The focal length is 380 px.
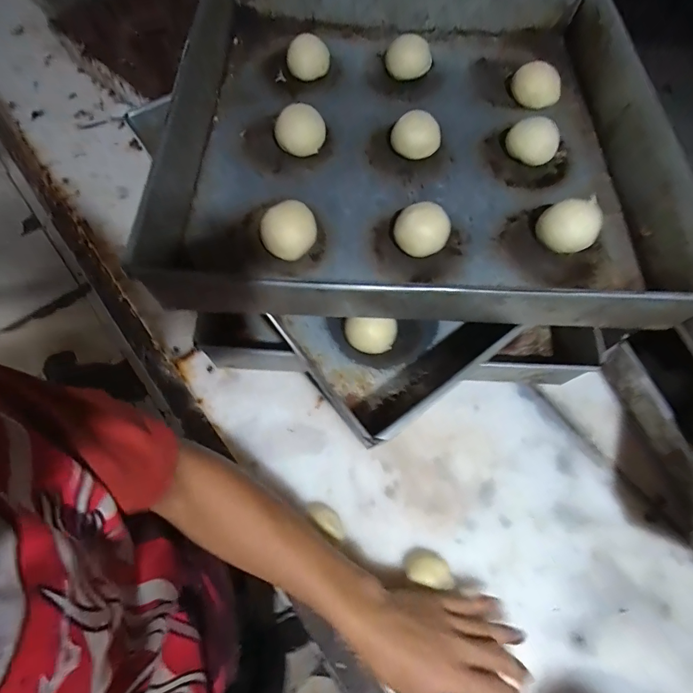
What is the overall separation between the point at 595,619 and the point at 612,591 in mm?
35

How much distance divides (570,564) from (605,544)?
48 millimetres

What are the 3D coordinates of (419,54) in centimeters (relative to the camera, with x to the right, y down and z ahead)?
(7.6, -30.5, 38.9)

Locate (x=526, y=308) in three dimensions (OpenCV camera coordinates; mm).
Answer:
(130, -28, 273)

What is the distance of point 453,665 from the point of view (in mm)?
328

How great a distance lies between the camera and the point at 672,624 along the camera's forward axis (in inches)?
15.85

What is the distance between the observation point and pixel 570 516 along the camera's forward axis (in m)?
0.446

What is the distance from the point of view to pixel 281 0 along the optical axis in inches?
17.16

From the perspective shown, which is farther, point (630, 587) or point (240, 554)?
point (630, 587)

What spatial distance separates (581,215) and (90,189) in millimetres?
700

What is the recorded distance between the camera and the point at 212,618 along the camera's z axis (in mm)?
437

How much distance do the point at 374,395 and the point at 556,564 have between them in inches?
11.55

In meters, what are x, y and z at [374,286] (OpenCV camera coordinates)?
(0.018, -0.038, 0.242)

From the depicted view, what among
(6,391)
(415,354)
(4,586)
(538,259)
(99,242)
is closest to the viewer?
(4,586)

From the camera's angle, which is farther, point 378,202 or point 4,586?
point 378,202

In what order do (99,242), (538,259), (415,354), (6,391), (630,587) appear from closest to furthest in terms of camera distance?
(6,391) → (538,259) → (415,354) → (630,587) → (99,242)

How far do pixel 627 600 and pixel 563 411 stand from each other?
204 millimetres

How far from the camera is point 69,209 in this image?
593 millimetres

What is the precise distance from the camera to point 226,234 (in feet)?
1.062

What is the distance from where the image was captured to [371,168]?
36.5cm

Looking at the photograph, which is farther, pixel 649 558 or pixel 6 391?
pixel 649 558

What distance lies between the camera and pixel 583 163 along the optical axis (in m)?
0.370

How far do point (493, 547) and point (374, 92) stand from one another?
0.523 m
